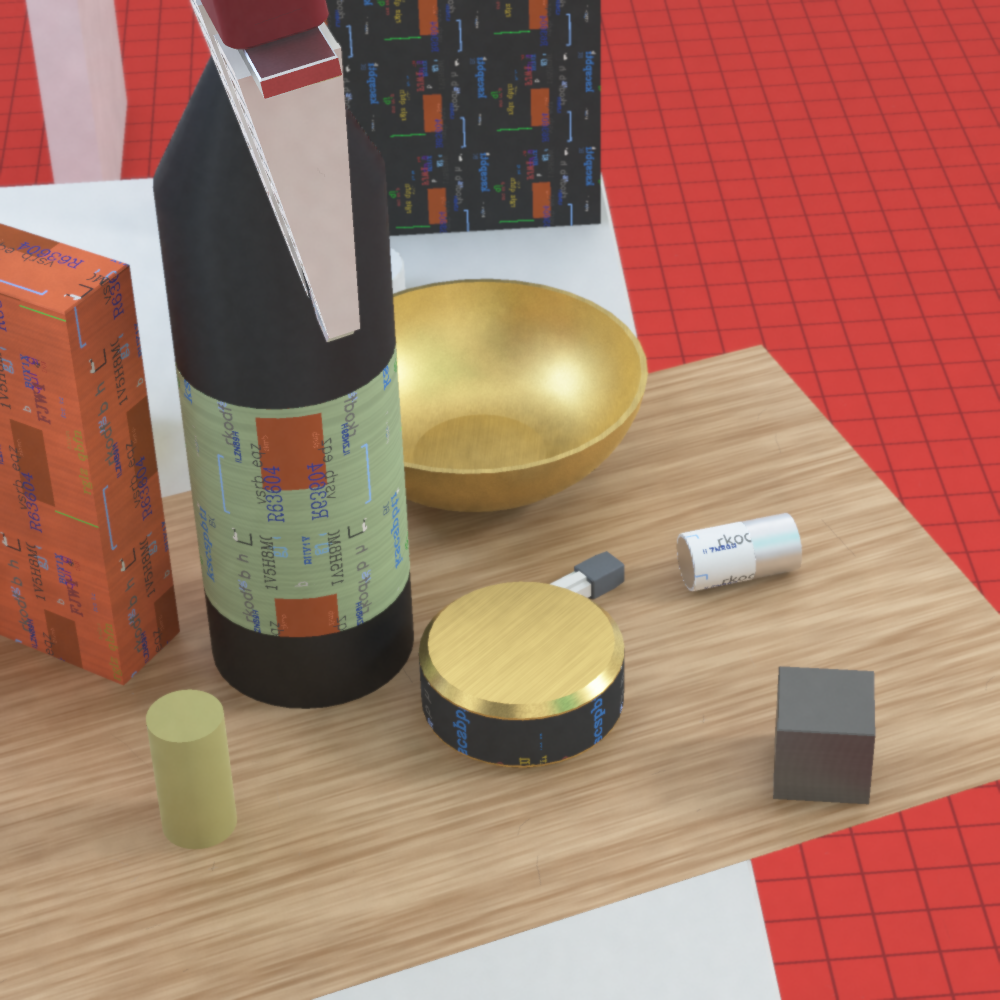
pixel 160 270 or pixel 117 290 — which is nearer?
pixel 117 290

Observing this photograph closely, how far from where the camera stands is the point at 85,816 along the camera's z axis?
3.260 ft

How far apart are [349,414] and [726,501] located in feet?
0.824

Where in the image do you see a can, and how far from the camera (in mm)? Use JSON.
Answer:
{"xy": [522, 674], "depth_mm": 1002}

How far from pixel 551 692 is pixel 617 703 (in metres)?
0.037

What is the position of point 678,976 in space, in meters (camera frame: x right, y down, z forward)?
(0.066, 0.177, 0.919)

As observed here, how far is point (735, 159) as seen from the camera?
2852mm

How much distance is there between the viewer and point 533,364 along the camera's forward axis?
1207 mm

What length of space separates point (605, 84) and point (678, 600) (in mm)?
1991

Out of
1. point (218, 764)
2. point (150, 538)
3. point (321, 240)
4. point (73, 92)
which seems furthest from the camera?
point (73, 92)

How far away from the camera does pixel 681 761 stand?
1.010m

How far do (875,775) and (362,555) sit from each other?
22.6 centimetres

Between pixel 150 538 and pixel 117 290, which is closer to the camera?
pixel 117 290

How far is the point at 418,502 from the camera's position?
111.7 centimetres

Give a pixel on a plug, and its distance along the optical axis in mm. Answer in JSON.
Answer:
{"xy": [594, 576], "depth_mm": 1087}

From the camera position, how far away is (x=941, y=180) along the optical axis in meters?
2.803

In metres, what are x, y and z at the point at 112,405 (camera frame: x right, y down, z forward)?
(-0.154, -0.038, 0.984)

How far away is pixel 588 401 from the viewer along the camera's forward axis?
1184mm

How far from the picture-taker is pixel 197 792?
95.9 cm
